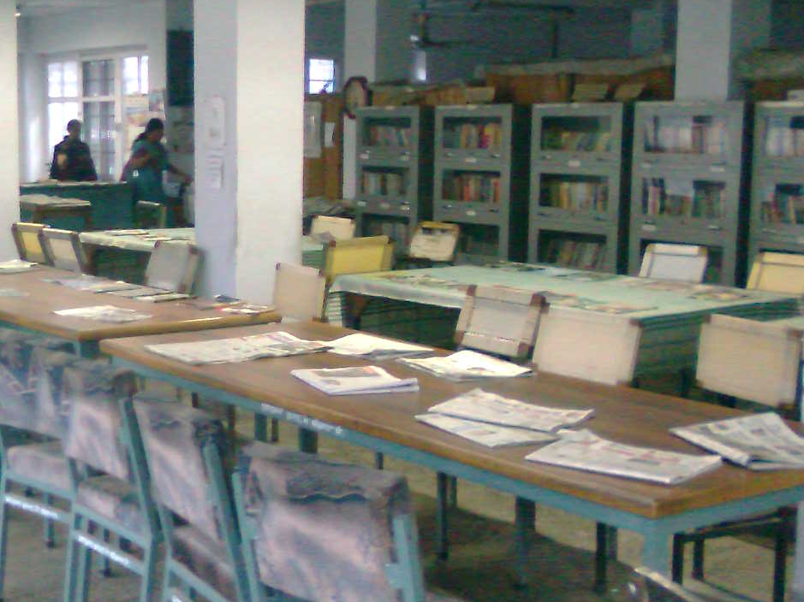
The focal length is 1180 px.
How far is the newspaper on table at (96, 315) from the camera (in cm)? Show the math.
Edges: (53, 312), (150, 317)
Actual size ≈ 39.5 cm
Apparent size = √((150 - 53)² + (317 - 312)²) = 97 px
Distance = focal length × actual size / apparent size = 1180 × 39.5 / 97 = 480.5 cm
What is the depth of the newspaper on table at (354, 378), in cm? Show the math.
Edges: (306, 384), (414, 378)
Actual size ≈ 32.0 cm
Apparent size = √((414 - 306)² + (384 - 378)²) = 108 px
Distance = focal length × actual size / apparent size = 1180 × 32.0 / 108 = 349.6 cm
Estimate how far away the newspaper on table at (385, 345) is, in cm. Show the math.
Edges: (329, 341), (429, 352)
Actual size ≈ 34.6 cm
Apparent size = √((429 - 329)² + (352 - 341)²) = 101 px
Distance = focal length × actual size / apparent size = 1180 × 34.6 / 101 = 404.2 cm
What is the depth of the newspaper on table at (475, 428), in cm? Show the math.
Edges: (415, 417), (546, 441)
Actual size ≈ 32.7 cm
Apparent size = √((546 - 415)² + (441 - 417)²) = 133 px
Distance = focal length × actual size / apparent size = 1180 × 32.7 / 133 = 290.1 cm
